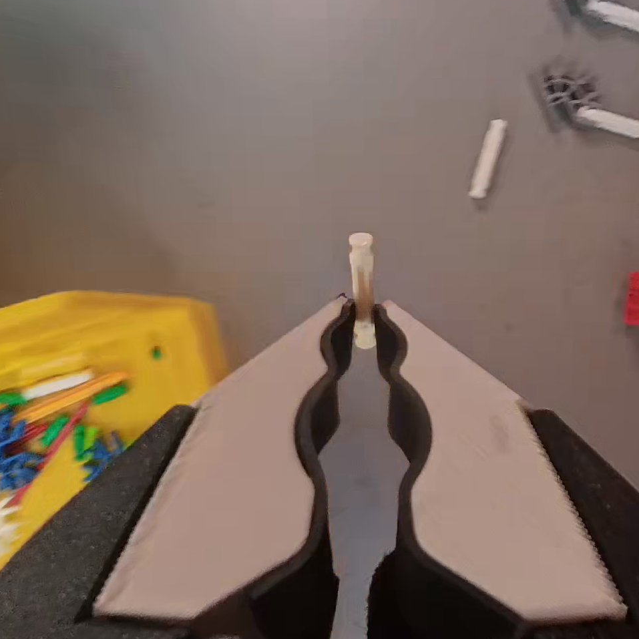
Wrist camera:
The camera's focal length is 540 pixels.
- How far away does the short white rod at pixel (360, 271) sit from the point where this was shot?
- 14.7cm
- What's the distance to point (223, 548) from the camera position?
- 7.1cm
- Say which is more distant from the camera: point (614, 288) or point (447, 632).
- point (614, 288)
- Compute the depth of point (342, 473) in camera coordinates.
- 25.4cm
